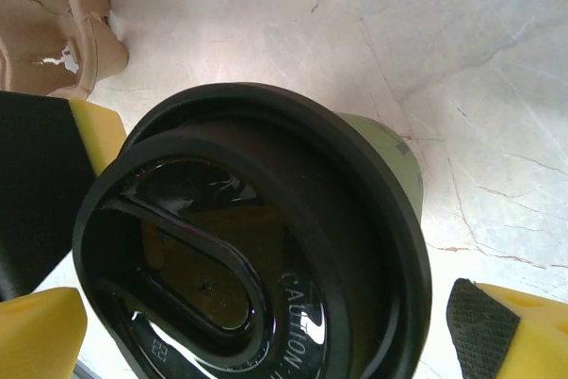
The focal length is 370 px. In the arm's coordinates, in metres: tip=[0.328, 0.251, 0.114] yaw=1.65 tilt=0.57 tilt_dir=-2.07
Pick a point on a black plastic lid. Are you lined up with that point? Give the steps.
Black plastic lid: pixel (248, 249)
Where the gripper would land: (268, 305)
Offset right in the picture ≈ -0.001 m
Offset up in the picture ≈ 0.017 m
Picture right, in the arm's axes = (cos(yaw), sin(yaw)) = (cos(1.65), sin(1.65)) = (-0.079, 0.997)
Picture up, in the arm's axes = (-sin(yaw), cos(yaw)) = (-0.997, -0.079)
Move = offset right · picture right + offset up · picture up = -0.001 · (-0.079, 0.997) + 0.017 · (-0.997, -0.079) = (-0.017, -0.002) m
Goal = tip + move = (0.328, 0.251) + (-0.017, -0.002) = (0.311, 0.249) m
Distance to move = √((-0.017)² + (-0.002)²) = 0.017 m
Lined up (within 0.02 m)? 0.017 < 0.02, so yes
